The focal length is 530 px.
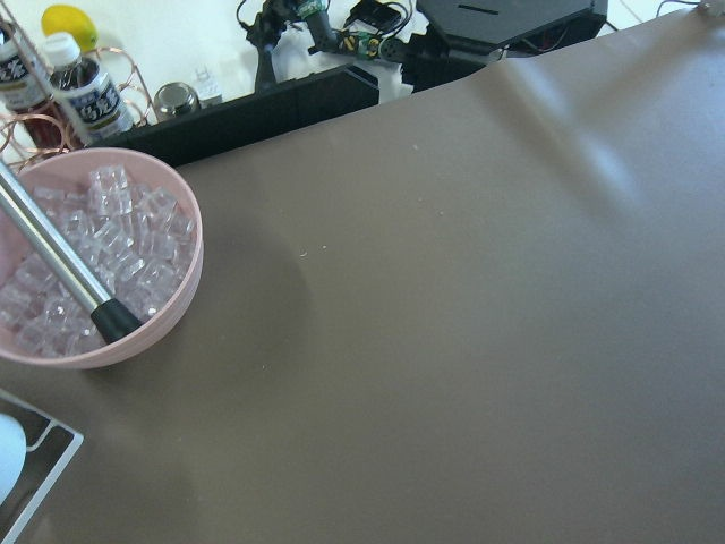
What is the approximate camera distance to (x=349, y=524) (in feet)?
1.421

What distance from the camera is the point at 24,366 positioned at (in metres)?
0.494

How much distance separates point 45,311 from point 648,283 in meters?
0.576

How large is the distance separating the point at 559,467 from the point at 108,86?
0.599 meters

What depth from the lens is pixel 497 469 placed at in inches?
17.91

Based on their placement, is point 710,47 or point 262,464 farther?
point 710,47

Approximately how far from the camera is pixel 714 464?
0.458m

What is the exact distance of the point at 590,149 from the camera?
637mm

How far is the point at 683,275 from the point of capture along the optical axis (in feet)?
1.807

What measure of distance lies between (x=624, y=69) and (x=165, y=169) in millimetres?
605

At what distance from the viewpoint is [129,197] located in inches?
19.51

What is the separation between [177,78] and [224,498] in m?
0.610

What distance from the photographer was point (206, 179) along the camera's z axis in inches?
23.90

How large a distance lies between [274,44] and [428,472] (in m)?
0.646

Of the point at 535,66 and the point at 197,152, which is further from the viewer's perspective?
the point at 535,66

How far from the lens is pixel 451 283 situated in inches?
21.43

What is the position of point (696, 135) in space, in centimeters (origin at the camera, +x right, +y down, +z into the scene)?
(41.2, -17.3, 64.9)

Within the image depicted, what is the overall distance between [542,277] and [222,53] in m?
0.593

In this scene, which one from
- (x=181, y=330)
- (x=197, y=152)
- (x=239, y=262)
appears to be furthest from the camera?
(x=197, y=152)

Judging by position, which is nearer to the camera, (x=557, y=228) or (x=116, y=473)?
(x=116, y=473)

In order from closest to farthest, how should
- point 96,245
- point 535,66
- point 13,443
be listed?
point 13,443 < point 96,245 < point 535,66

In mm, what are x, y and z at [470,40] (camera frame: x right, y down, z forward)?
(147, -321, 720)

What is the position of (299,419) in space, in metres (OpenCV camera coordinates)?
(-0.057, 0.130, 0.475)
